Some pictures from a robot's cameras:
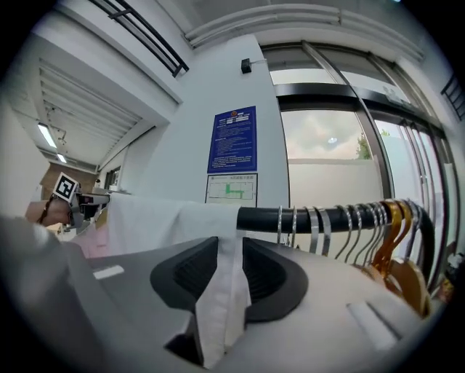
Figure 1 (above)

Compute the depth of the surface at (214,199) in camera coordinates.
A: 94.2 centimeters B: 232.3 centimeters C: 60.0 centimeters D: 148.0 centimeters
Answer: C
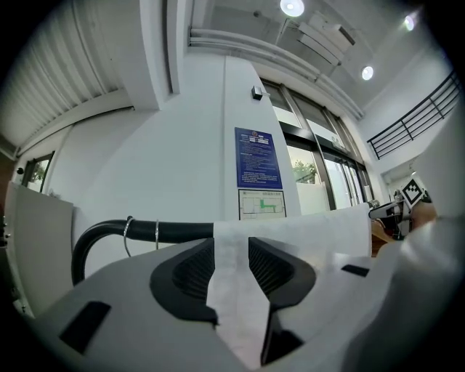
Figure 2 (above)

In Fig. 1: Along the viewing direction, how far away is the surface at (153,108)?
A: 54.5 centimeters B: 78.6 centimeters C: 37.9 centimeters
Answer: B
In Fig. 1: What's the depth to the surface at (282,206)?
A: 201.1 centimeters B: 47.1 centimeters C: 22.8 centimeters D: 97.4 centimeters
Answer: B
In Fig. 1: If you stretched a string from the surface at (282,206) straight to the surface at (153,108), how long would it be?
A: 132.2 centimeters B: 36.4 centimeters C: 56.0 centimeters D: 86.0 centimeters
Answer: A
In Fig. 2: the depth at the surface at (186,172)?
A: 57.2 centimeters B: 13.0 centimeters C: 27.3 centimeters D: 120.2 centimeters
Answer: A
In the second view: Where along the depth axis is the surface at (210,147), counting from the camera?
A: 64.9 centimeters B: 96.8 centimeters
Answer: A
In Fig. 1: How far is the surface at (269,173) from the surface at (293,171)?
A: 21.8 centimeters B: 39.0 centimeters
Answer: B
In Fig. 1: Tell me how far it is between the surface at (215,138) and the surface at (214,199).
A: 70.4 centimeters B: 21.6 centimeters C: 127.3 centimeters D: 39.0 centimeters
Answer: D
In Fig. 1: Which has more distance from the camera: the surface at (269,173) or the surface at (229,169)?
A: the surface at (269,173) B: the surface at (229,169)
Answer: B
